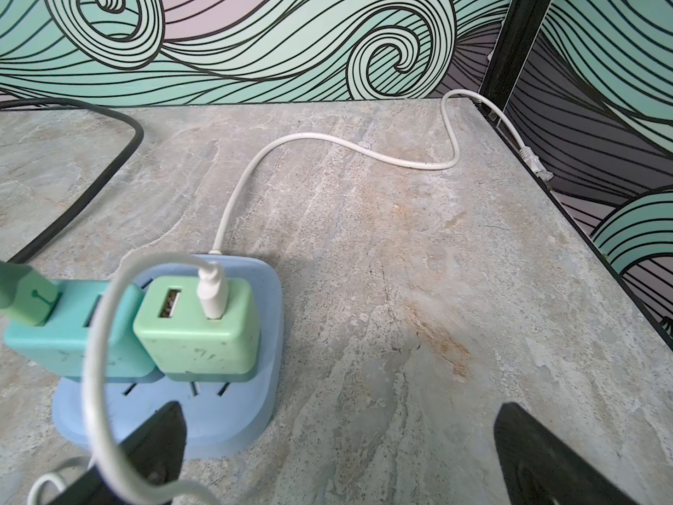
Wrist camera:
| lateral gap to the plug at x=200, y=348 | left by 0.057 m |
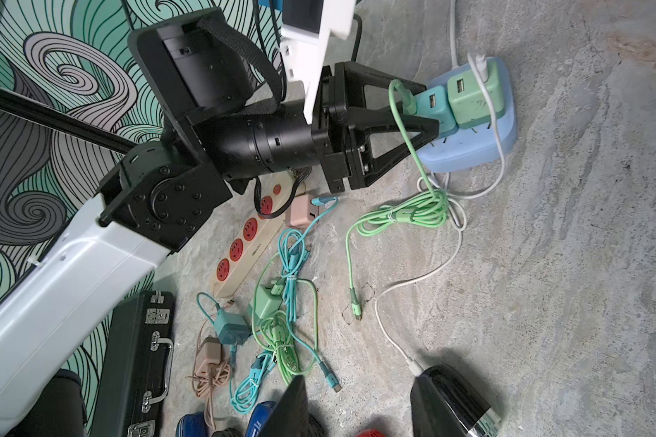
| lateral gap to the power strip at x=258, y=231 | left by 0.160 m |
